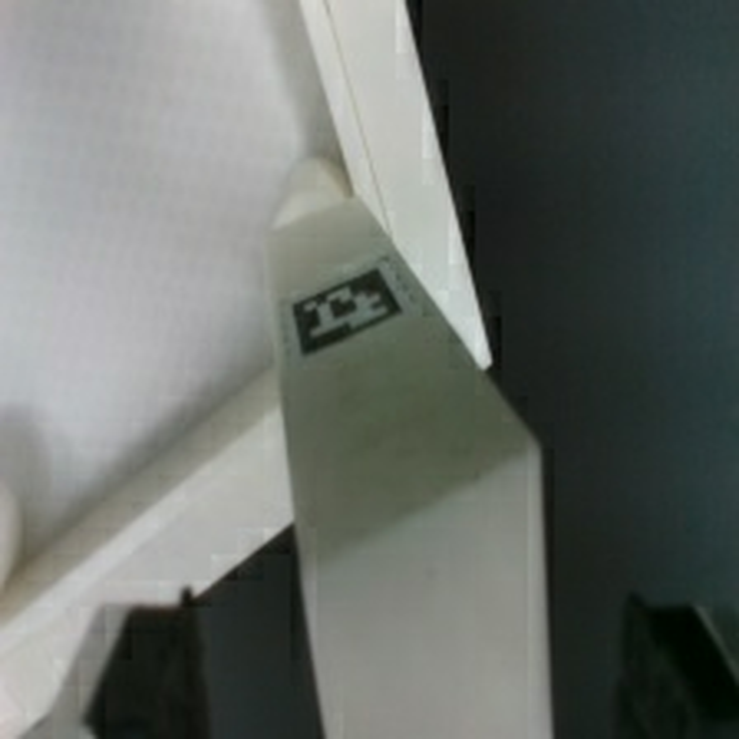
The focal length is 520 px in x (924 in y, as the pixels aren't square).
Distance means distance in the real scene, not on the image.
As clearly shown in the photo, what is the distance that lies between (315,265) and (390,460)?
7.1cm

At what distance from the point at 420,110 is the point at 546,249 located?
0.236 feet

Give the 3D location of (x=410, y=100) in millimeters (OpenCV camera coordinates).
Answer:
(11, -46, 162)

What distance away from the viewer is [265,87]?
0.602 feet

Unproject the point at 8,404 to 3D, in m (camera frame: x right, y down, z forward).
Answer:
(-0.148, 0.009, 0.211)

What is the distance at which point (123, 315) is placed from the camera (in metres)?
0.203

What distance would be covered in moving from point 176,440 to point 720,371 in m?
0.231

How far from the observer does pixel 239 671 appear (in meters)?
0.257

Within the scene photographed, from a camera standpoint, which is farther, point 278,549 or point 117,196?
point 278,549

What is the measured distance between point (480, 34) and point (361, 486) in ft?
0.460

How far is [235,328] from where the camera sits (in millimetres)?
206

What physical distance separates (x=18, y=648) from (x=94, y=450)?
5.3 centimetres

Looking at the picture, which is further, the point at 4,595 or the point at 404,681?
the point at 4,595

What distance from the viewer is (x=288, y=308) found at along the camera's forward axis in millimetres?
126

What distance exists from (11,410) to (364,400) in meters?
0.190

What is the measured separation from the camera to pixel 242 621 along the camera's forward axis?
0.249 metres

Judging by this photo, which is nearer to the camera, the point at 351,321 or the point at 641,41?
the point at 351,321

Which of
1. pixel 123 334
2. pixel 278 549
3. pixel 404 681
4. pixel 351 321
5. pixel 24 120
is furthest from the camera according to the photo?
pixel 278 549

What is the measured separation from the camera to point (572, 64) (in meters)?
0.189

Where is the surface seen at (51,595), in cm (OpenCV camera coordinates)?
(-12.6, 5.1, 20.4)

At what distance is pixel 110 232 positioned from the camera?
195 millimetres

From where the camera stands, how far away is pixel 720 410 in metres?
0.229

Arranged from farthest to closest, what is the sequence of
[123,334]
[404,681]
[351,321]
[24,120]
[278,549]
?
[278,549], [123,334], [24,120], [351,321], [404,681]
